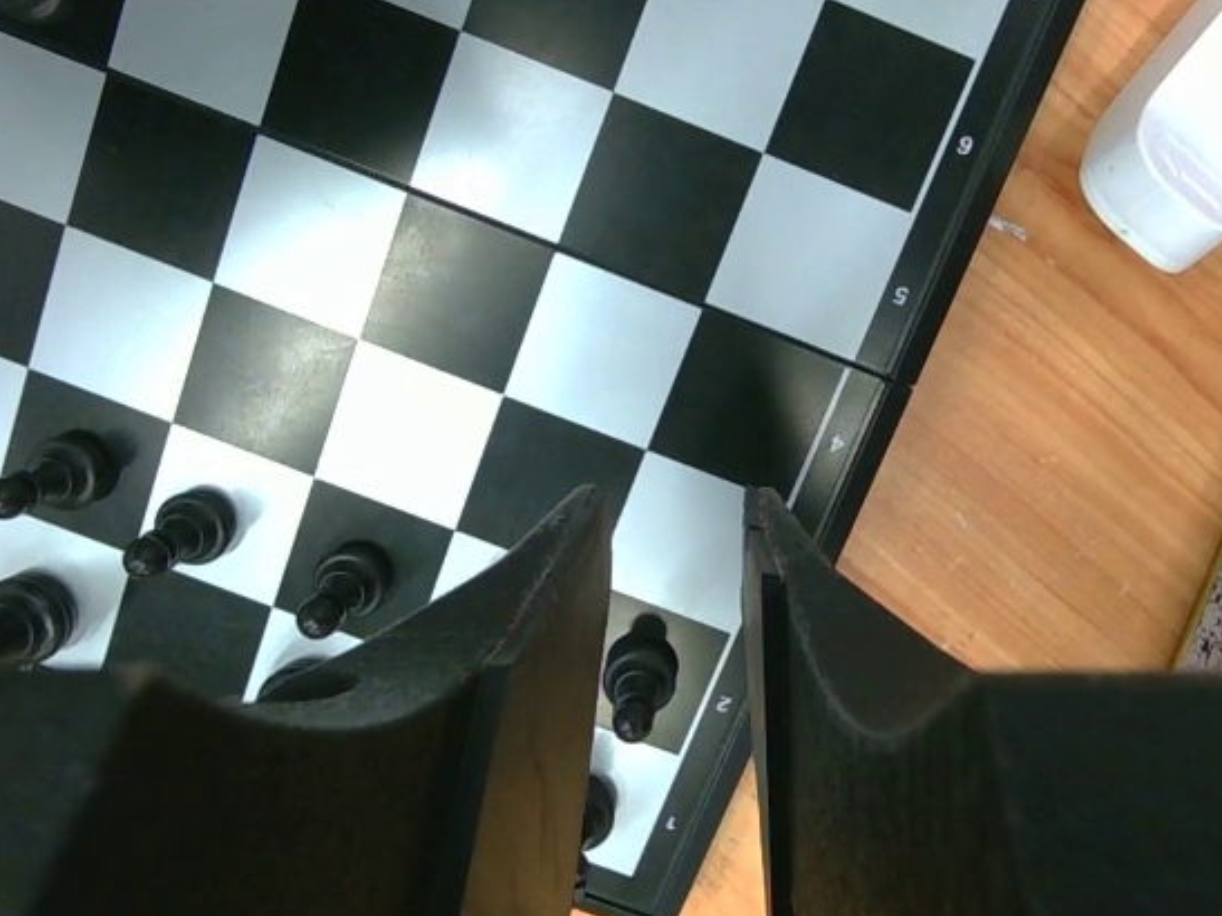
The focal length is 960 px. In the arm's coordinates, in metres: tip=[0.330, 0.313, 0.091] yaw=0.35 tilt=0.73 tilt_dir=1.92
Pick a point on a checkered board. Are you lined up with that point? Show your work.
Checkered board: pixel (454, 211)
Spot straight below the gripper: (685, 447)
Offset right in the image ≈ -0.046 m
Offset up in the image ≈ 0.049 m
Image right, in the arm's axes = (cos(yaw), sin(yaw)) = (cos(0.35), sin(0.35)) = (0.939, 0.343)
Image up, in the arm's axes = (-sin(yaw), cos(yaw)) = (-0.343, 0.939)
Move = offset right × image right + offset up × image up = -0.046 × (0.939, 0.343) + 0.049 × (-0.343, 0.939) = (-0.060, 0.030) m
New position = tip + move = (0.330, 0.313) + (-0.060, 0.030) = (0.270, 0.343) m
Length of the move = √((-0.060)² + 0.030²) = 0.067 m
Lined up (within 0.02 m)? 0.067 ≥ 0.02, so no
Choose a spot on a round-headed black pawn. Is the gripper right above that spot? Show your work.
Round-headed black pawn: pixel (191, 535)
Spot straight below the gripper: (685, 447)
Offset right in the image ≈ -0.101 m
Offset up in the image ≈ -0.017 m
Image right, in the arm's axes = (cos(yaw), sin(yaw)) = (cos(0.35), sin(0.35)) = (0.939, 0.343)
Image up, in the arm's axes = (-sin(yaw), cos(yaw)) = (-0.343, 0.939)
Move = offset right × image right + offset up × image up = -0.101 × (0.939, 0.343) + (-0.017) × (-0.343, 0.939) = (-0.089, -0.051) m
New position = tip + move = (0.330, 0.313) + (-0.089, -0.051) = (0.241, 0.262) m
Length of the move = √((-0.089)² + (-0.051)²) = 0.103 m
Lined up (within 0.02 m)? 0.103 ≥ 0.02, so no
